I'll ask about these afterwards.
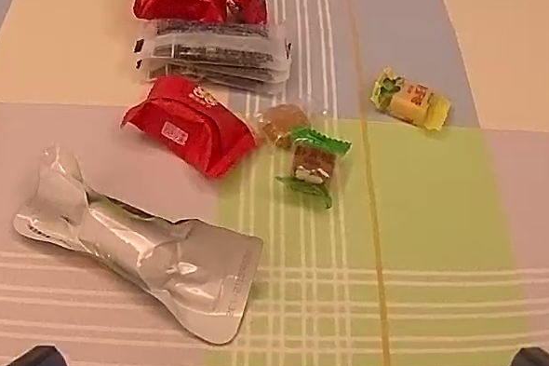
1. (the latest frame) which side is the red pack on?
Left
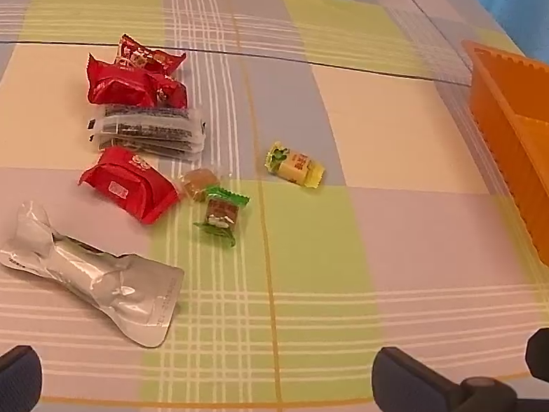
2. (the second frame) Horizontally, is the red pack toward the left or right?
Left
